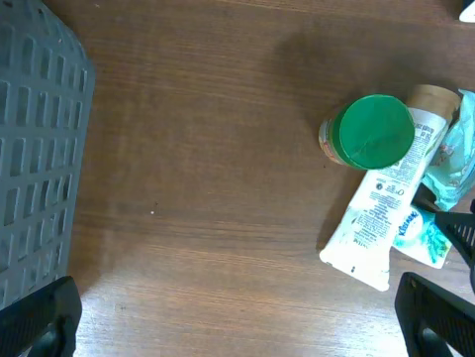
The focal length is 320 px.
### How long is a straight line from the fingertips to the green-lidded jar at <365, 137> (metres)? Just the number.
0.224

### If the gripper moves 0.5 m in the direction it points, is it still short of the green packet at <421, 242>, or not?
No.

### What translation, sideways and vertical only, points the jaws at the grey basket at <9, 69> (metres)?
left: 0.147, up: 0.046

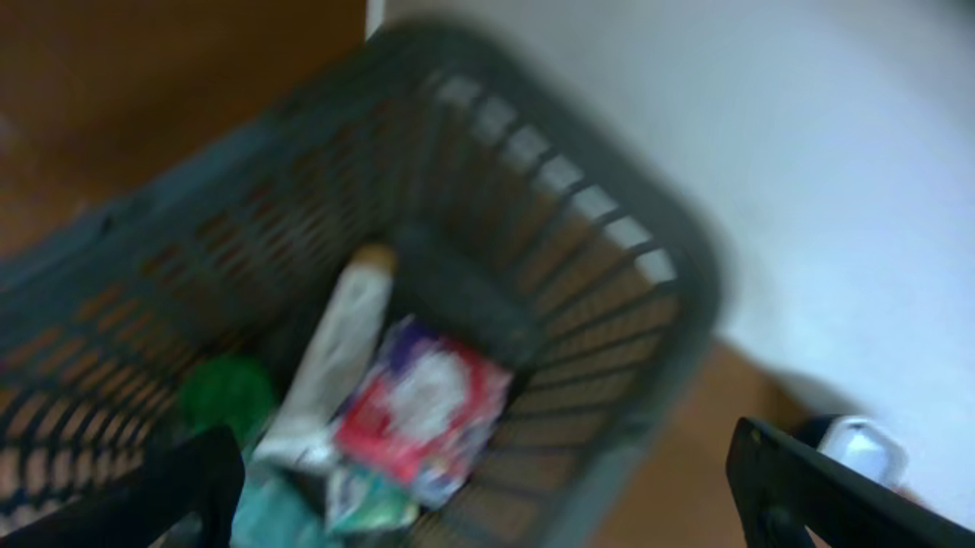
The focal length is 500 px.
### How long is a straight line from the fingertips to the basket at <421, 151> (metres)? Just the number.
0.399

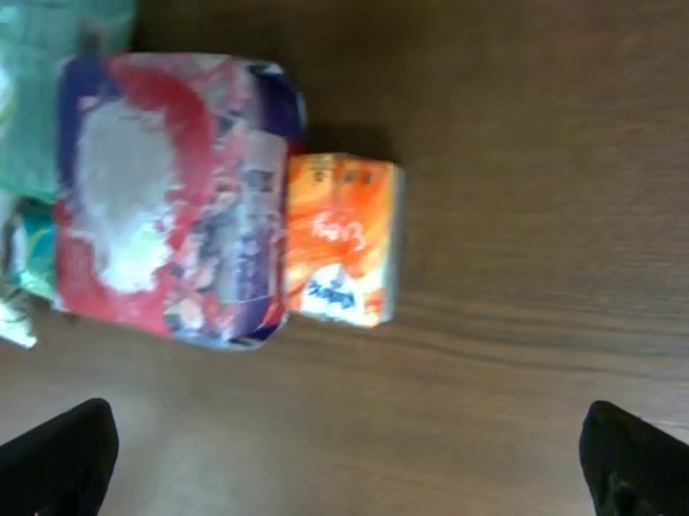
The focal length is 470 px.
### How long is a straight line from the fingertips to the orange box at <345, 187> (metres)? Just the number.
0.137

